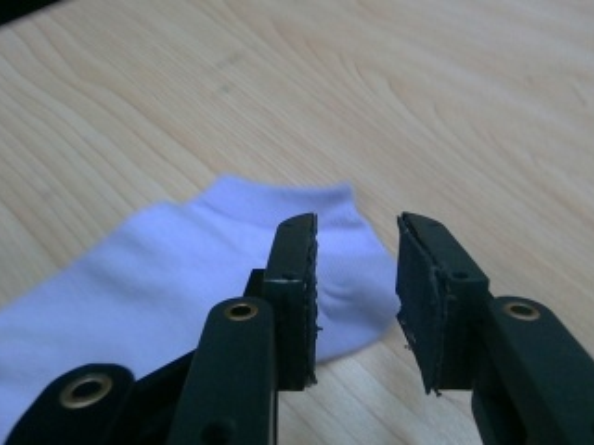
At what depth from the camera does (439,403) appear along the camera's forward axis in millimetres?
123

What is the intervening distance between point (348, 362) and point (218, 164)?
0.108 meters

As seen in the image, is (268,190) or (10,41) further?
(10,41)

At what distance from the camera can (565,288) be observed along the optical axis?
5.48 inches

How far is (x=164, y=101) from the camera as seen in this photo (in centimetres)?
22.2

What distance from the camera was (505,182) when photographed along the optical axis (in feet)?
0.554

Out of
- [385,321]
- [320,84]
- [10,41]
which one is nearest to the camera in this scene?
[385,321]

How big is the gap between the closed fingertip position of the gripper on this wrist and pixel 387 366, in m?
0.047

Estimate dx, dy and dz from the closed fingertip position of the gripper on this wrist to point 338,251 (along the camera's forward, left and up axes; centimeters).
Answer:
(4.5, 0.0, -0.5)

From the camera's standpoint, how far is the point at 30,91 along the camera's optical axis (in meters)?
0.238

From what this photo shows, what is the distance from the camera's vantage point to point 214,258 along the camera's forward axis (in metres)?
0.158

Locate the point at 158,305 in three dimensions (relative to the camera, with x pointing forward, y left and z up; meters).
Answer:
(0.148, 0.049, -0.030)

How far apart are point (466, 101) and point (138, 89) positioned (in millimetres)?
178

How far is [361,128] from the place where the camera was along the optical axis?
19.6 centimetres

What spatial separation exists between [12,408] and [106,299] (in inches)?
1.60

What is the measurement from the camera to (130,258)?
0.160m

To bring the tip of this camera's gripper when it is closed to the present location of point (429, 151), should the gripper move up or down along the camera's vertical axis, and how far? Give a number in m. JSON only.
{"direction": "up", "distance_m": 0.040}

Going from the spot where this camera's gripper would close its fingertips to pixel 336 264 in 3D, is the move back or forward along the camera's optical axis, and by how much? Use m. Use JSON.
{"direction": "forward", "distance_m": 0.039}

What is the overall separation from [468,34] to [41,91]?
0.249 m

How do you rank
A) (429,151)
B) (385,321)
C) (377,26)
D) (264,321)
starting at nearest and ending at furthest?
(264,321)
(385,321)
(429,151)
(377,26)

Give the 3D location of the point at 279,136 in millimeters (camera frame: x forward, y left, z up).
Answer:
(198, 8, 42)

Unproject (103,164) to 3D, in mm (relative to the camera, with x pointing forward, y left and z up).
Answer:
(198, 92, 28)

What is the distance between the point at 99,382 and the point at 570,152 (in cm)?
19.9

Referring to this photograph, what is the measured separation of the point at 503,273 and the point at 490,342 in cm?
9.1

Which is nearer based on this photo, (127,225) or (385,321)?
(385,321)

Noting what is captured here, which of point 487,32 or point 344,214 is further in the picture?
point 487,32

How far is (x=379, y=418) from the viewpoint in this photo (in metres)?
0.123
